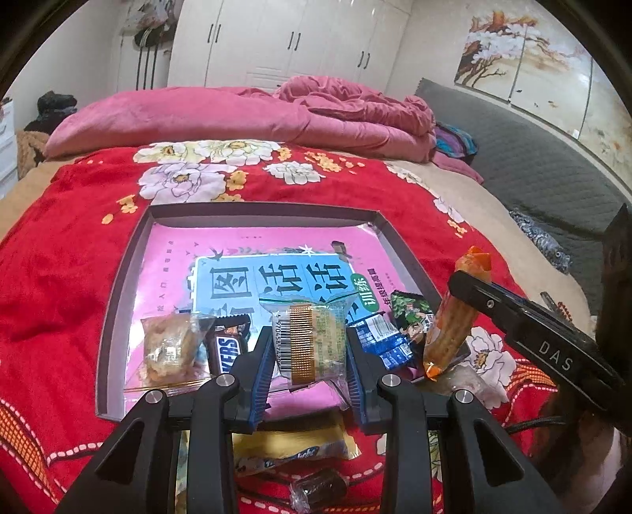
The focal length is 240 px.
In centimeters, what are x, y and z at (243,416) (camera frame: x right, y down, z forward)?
(-2.1, 4.6, 6.5)

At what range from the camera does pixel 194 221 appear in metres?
0.256

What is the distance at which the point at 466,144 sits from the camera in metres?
1.169

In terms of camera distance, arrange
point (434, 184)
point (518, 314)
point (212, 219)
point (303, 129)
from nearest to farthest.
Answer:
point (518, 314), point (212, 219), point (303, 129), point (434, 184)

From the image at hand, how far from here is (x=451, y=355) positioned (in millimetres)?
156

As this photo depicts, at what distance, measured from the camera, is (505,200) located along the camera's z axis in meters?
1.063

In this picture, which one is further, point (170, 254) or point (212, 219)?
point (212, 219)

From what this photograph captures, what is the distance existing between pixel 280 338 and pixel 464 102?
208.0 cm

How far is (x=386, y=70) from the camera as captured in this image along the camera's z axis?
2.015 metres

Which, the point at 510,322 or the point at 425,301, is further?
the point at 425,301

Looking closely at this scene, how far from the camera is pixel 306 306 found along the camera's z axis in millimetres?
109

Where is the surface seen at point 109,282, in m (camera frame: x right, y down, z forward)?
(-0.193, 0.011, 0.174)

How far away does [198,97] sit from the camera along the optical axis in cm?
47.5

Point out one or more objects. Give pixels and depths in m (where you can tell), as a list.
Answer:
- clear bag (170,352)
- red floral blanket (59,277)
- yellow packet (292,447): 0.109 m
- blue packet (381,336): 0.185 m
- gold band (308,340)
- green packet (413,312): 0.215 m

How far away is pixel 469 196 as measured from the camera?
758mm

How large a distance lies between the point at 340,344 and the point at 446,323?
0.098 meters

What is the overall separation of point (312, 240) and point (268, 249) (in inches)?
2.26

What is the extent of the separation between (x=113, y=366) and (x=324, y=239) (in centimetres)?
25.9
